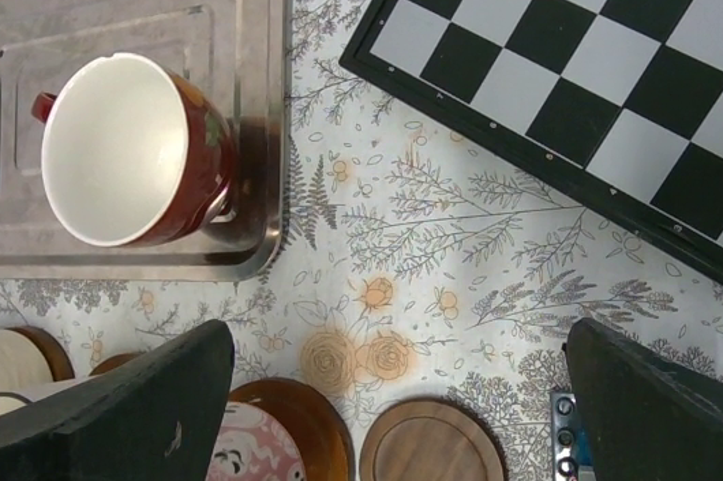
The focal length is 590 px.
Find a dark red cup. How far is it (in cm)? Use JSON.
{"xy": [126, 150], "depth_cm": 39.1}
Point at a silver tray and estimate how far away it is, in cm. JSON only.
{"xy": [92, 7], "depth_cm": 45.5}
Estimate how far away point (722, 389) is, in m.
0.096
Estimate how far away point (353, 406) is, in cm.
36.7
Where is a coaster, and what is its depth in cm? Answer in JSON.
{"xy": [313, 450], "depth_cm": 35.6}
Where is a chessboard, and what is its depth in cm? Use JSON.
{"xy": [705, 102], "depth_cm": 28.2}
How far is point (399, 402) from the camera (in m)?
0.354
